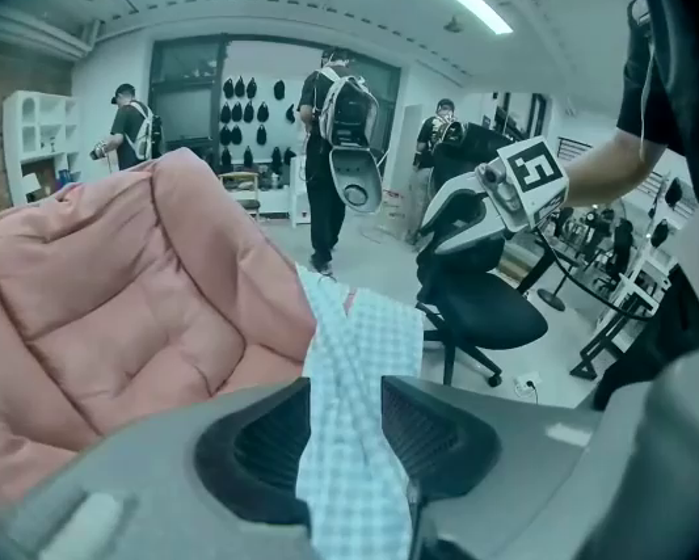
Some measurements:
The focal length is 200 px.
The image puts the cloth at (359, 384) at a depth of 26 centimeters.
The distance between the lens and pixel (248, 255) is 38 centimeters.
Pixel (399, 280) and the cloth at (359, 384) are 144 centimeters apart.
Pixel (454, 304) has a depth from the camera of 65 centimeters.
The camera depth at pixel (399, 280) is 164 centimeters.
